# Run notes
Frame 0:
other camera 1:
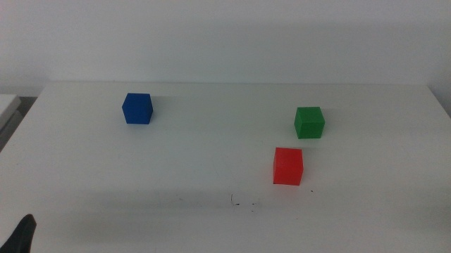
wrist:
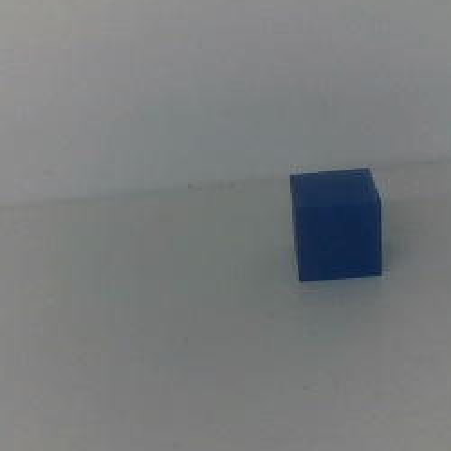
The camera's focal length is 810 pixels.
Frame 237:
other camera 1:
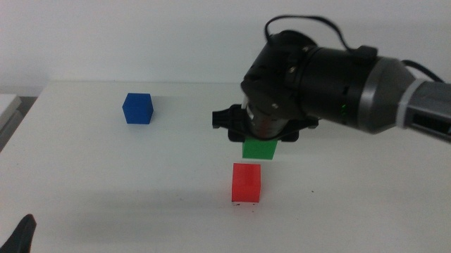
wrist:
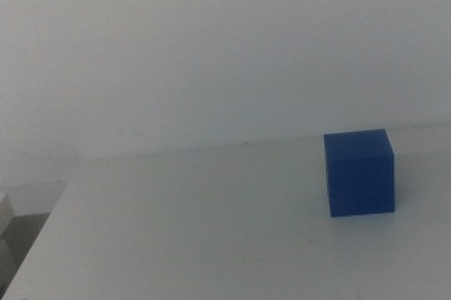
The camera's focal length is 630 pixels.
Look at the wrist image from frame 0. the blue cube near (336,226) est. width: 5.1 cm
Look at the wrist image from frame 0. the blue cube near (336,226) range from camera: 49.1 cm
